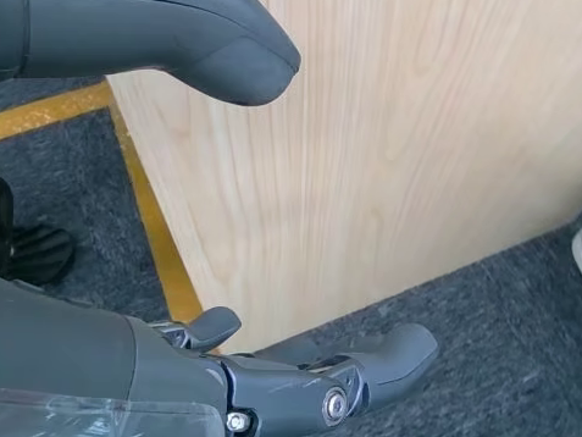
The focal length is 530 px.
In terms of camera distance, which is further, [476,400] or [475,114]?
[476,400]

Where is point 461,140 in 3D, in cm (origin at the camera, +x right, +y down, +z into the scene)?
(15.6, -7.1, 47.5)

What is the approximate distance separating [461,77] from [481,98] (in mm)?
46

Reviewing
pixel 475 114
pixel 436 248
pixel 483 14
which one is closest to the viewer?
pixel 483 14

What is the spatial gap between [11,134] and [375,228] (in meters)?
0.793

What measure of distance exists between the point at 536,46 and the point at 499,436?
0.557 metres

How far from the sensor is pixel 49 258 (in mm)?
849

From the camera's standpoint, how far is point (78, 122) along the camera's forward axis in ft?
3.365

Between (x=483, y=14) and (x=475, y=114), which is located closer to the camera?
(x=483, y=14)

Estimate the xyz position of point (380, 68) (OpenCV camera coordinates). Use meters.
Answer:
(0.059, -0.098, 0.343)

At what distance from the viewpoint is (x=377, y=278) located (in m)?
0.727

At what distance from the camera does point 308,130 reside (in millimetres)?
370

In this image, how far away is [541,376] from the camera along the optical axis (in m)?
0.768

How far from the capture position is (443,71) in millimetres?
372

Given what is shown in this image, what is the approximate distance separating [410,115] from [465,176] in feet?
0.561

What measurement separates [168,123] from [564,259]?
76.7 centimetres

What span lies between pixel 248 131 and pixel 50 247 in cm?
63.5

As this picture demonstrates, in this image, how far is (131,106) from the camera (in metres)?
0.286

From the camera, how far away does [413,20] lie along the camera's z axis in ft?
1.040

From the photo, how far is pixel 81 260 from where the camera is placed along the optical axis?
0.880m

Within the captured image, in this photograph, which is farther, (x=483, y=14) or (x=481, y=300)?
(x=481, y=300)

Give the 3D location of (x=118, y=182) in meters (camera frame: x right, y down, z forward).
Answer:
(-0.312, -0.066, 0.955)

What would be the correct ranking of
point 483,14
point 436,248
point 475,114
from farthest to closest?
point 436,248 > point 475,114 > point 483,14
